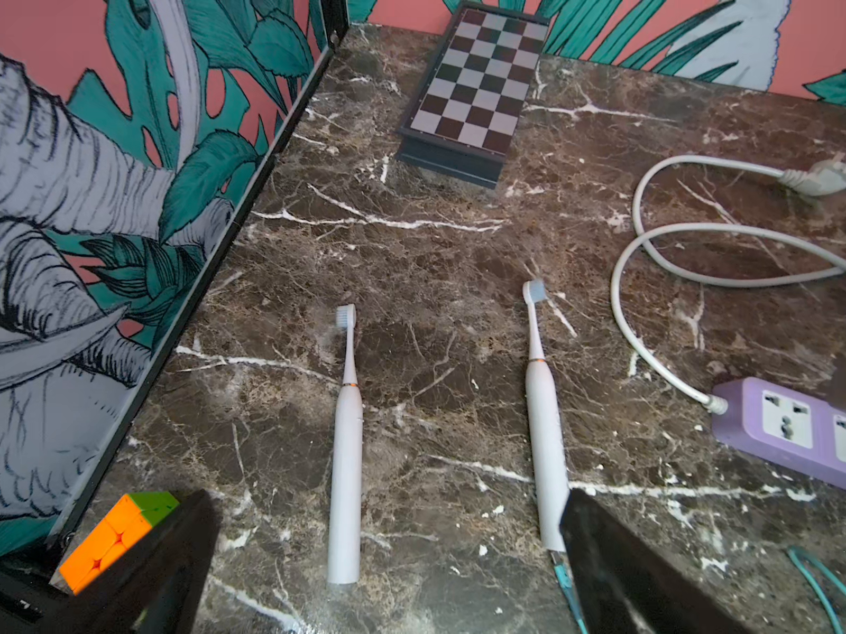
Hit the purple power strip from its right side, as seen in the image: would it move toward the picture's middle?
Yes.
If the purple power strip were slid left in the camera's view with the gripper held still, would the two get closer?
Yes.
